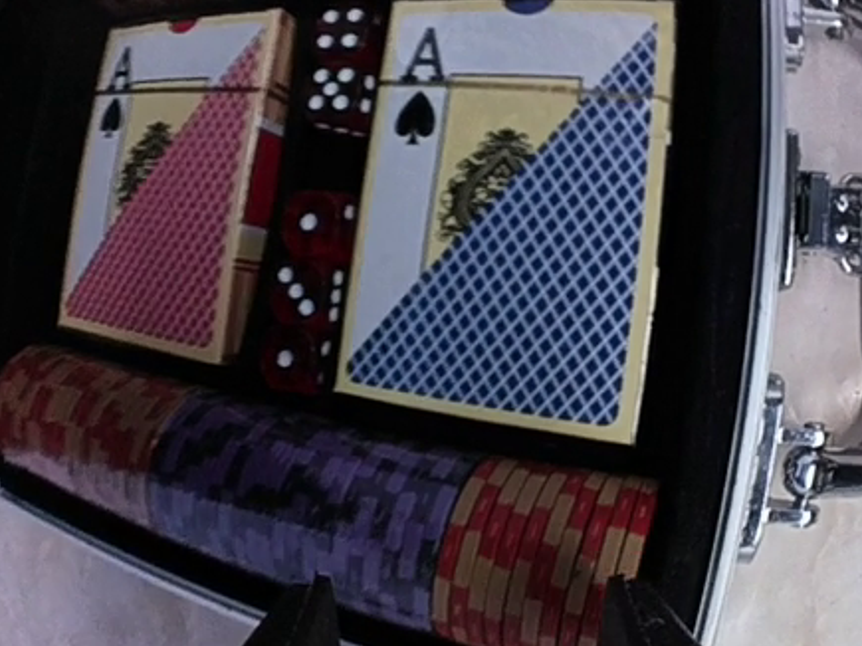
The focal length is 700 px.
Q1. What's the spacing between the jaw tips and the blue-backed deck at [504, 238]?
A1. roughly 7.2 cm

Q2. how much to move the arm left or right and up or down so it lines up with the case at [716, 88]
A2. right by 4.8 cm / up by 6.3 cm

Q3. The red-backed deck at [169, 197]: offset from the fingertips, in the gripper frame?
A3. left by 7.5 cm / up by 2.8 cm / forward by 9.8 cm

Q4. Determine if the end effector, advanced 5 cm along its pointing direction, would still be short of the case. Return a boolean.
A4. true

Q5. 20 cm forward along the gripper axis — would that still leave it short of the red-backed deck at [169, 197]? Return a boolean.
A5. false

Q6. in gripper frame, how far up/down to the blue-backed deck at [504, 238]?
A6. up by 3.1 cm

